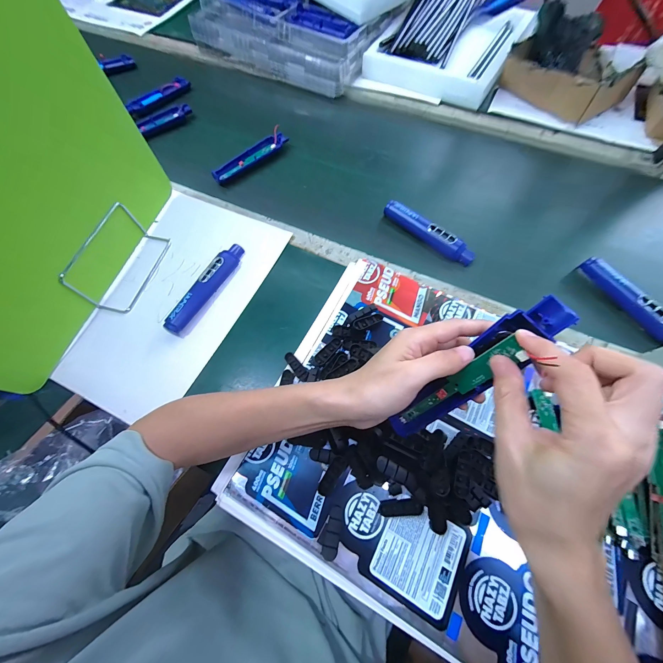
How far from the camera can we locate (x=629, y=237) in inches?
23.33

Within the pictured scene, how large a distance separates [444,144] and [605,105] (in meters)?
0.305

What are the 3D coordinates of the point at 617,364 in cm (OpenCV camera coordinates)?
(17.1, 2.0, 17.0)

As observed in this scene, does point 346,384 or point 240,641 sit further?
point 240,641

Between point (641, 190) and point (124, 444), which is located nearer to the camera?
point (124, 444)

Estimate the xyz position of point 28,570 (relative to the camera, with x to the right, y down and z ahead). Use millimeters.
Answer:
(-196, 155, 183)

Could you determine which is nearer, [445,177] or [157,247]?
[157,247]

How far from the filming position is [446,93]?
24.69 inches

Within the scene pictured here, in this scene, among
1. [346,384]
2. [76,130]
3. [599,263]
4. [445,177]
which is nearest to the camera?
[346,384]

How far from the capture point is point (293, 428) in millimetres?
271

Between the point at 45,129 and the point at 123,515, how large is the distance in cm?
37.7

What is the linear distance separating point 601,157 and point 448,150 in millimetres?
304

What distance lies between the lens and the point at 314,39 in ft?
2.055

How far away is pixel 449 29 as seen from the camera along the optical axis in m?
0.659

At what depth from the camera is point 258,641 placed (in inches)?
12.03

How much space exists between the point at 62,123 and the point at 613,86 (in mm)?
898

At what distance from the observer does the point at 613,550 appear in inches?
11.69

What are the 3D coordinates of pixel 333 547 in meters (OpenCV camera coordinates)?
(0.002, 0.227, 0.297)

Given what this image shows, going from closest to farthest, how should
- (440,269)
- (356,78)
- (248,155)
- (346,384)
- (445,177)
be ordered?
(346,384) < (248,155) < (356,78) < (445,177) < (440,269)

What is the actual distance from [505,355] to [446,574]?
24.6 centimetres

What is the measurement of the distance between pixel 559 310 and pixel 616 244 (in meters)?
0.633

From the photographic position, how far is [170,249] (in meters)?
0.487

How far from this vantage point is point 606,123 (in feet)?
1.927
